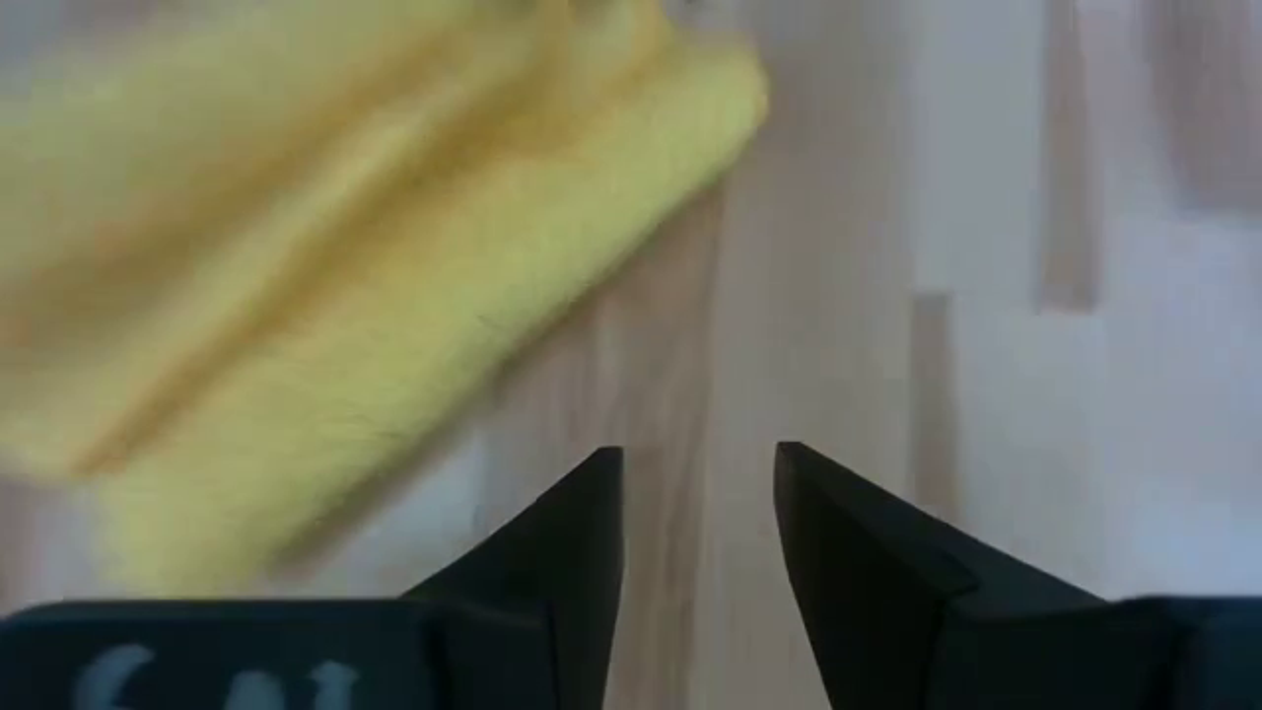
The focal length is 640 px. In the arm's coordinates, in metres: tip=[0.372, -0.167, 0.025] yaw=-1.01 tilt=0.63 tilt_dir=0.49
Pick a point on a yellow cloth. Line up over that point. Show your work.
Yellow cloth: pixel (322, 196)
Where the gripper would land: (676, 489)
Gap right in the picture ~ -0.070 m
Gap up in the picture ~ 0.054 m
Picture right, in the arm's axes = (cos(yaw), sin(yaw)) = (cos(-1.01), sin(-1.01)) = (0.532, -0.847)
Picture up, in the arm's axes = (-sin(yaw), cos(yaw)) = (0.847, 0.532)
Move = gap right * picture right + gap up * picture up = -0.070 * (0.532, -0.847) + 0.054 * (0.847, 0.532) = (0.008, 0.088) m
Target = tip + move = (0.372, -0.167) + (0.008, 0.088) = (0.380, -0.079) m
Length of the move = sqrt(0.008**2 + 0.088**2) = 0.088 m
Lined up before the move (within 0.02 m)? 0.088 >= 0.02, so no
